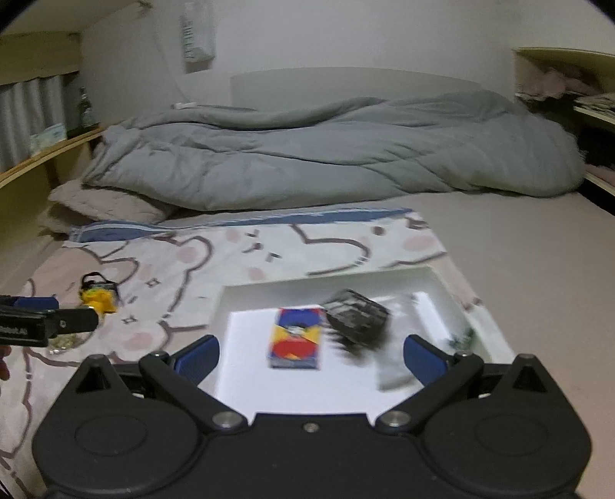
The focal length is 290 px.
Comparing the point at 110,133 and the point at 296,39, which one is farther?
the point at 296,39

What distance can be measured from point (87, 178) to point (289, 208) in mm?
621

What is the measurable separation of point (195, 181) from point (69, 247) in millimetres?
428

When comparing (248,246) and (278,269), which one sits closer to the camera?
(278,269)

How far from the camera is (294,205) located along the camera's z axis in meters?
0.753

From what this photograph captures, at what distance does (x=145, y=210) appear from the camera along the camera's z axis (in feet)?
2.358

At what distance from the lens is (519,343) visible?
32.9 cm

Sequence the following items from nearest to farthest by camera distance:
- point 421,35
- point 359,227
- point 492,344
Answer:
point 492,344 < point 359,227 < point 421,35

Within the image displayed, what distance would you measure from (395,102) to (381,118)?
0.126 metres

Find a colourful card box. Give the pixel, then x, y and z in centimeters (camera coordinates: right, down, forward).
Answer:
[295,342], at (-2.3, 9.3, 34.3)

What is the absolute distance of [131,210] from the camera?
0.686 m

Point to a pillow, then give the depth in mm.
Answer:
[104, 205], 645 mm

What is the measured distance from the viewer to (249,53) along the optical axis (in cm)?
95.9

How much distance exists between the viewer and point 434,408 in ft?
0.192

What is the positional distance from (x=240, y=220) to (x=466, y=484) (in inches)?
28.23

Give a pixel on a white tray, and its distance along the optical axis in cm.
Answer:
(434, 281), 39.8 cm

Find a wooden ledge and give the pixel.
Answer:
(42, 154)

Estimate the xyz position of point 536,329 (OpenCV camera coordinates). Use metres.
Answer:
(0.347, 0.099, 0.341)

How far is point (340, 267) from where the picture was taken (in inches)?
20.08

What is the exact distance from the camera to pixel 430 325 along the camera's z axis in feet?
1.212

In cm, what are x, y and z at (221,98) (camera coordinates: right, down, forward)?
(-41.1, -75.2, 106.9)
